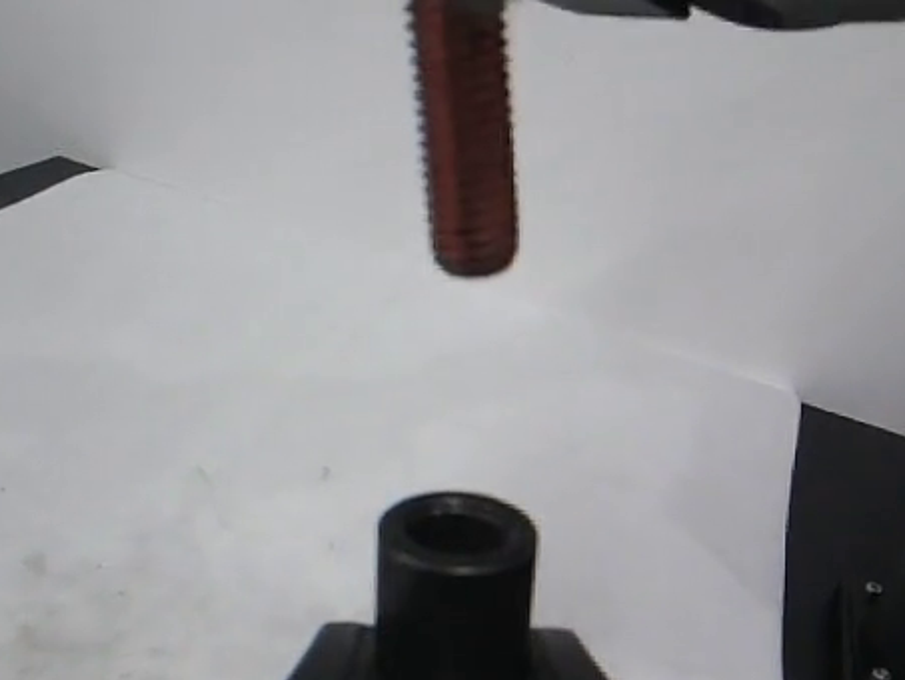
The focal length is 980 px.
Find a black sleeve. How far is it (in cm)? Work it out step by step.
Position in the image: (456, 649)
Endpoints: (375, 652), (530, 658)
Size in pixels = √((530 - 375)² + (658 - 652)²) = 155 px
Real size ≈ 1.8 cm
Distance = focal length · real size / size in pixels = 980 · 1.8 / 155 = 11.4 cm
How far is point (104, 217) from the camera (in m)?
0.767
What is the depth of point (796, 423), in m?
0.688
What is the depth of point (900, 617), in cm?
45.5
